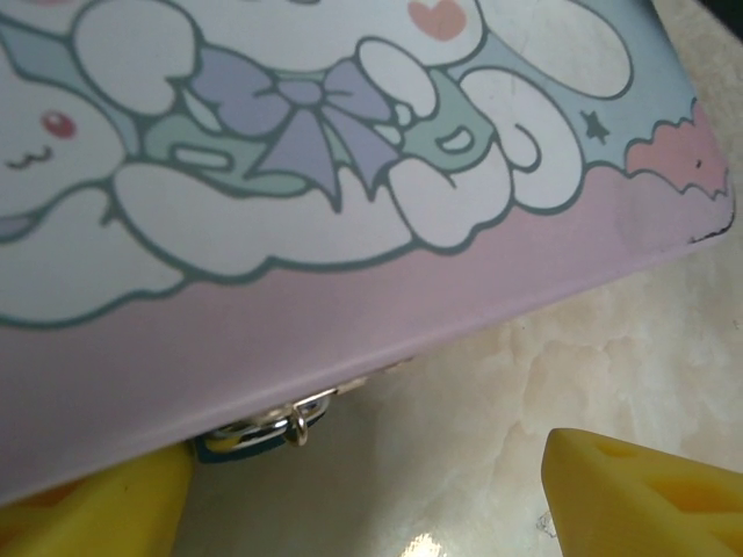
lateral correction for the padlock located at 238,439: left by 2.5 cm
